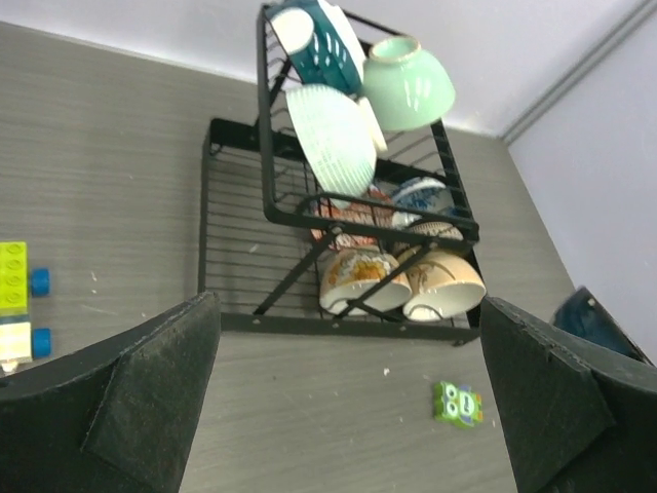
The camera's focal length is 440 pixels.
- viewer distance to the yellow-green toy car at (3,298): 38.8 centimeters.
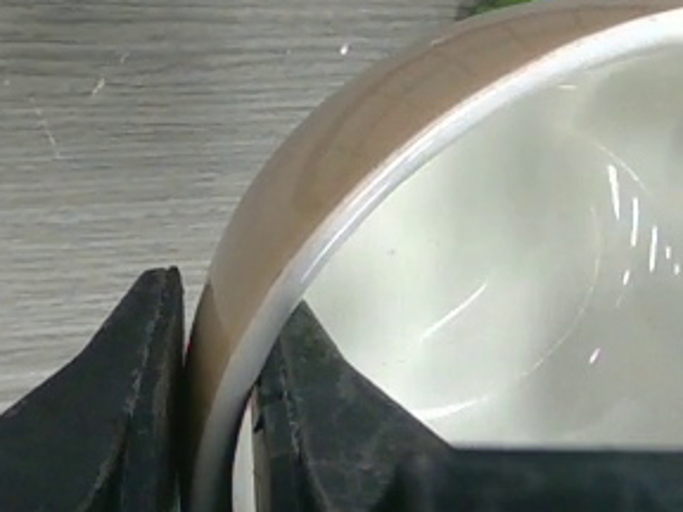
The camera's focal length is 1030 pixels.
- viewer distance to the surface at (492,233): 17.2 centimeters.
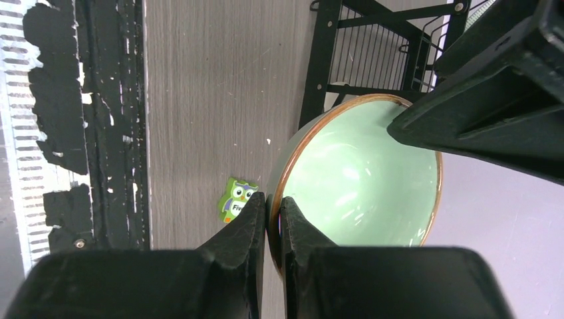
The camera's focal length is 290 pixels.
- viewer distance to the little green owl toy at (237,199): 45.6 centimeters.
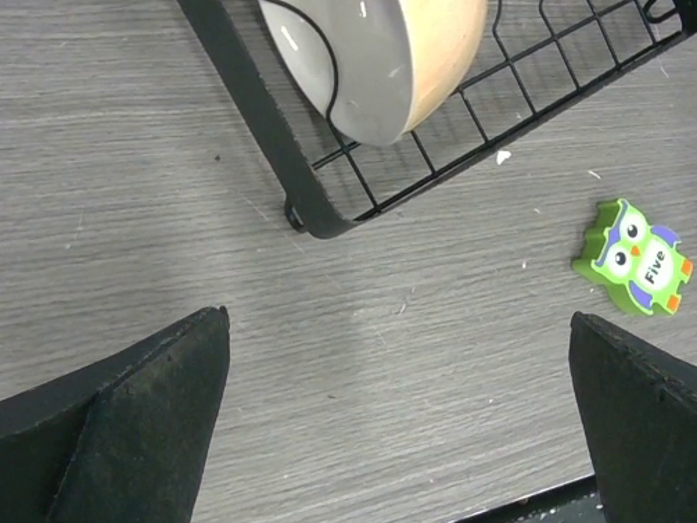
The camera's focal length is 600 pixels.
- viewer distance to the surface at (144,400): 10.6 centimeters.
